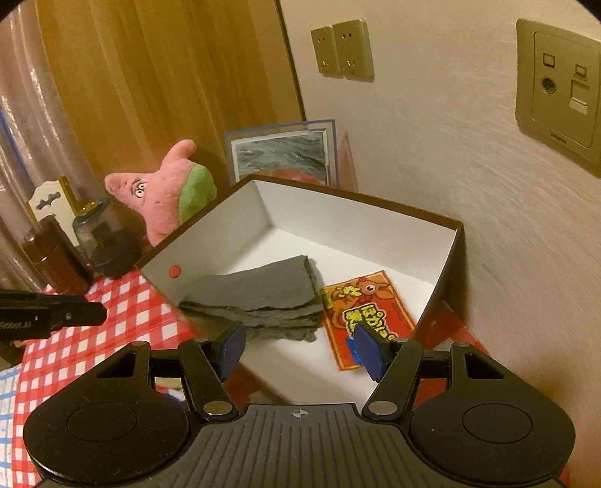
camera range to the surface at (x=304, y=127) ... 0.44 metres
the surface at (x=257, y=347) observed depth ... 0.34 metres
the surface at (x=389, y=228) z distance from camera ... 0.34 metres
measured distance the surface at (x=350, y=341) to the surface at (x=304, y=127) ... 0.35 metres
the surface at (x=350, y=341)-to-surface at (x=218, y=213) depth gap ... 0.12 metres
